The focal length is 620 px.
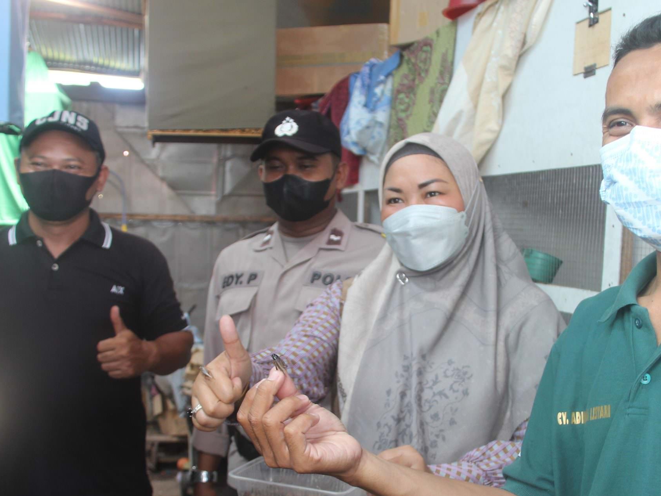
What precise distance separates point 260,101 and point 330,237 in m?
2.46

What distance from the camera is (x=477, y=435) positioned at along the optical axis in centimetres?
146

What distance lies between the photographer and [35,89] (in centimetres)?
555

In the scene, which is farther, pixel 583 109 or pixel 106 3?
pixel 106 3

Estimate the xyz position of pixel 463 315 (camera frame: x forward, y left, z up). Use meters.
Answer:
(1.58, -0.34, -0.17)

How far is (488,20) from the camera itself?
8.43 feet

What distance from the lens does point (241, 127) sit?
183 inches

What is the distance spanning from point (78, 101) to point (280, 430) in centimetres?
701

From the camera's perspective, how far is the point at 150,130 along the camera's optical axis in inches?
186

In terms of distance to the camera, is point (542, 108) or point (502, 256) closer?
point (502, 256)

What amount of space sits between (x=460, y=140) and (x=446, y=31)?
65 cm

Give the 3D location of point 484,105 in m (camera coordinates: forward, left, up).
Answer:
(2.57, -0.65, 0.60)

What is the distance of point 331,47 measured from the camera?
4.72 meters

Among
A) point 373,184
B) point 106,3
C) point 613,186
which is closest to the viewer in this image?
point 613,186

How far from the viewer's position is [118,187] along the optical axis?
23.7 feet

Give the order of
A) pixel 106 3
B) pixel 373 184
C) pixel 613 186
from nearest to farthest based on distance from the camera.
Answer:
1. pixel 613 186
2. pixel 373 184
3. pixel 106 3

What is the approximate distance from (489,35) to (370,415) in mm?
1715

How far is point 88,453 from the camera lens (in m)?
2.14

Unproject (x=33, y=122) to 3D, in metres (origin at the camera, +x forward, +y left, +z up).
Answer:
(2.31, 1.05, 0.44)

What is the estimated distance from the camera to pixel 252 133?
184 inches

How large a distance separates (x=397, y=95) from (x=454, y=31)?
2.45 feet

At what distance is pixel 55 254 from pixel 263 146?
2.69ft

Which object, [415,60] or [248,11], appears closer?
[415,60]
